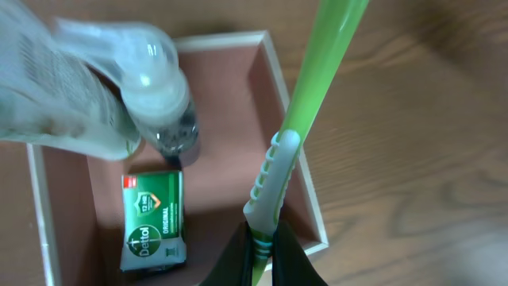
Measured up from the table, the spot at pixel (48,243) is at 91 mm.
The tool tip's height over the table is 193 mm.
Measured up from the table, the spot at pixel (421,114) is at 0 mm.
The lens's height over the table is 291 mm.
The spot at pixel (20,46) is 178 mm above the table.
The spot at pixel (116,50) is 167 mm above the table.
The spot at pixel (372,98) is 0 mm above the table.
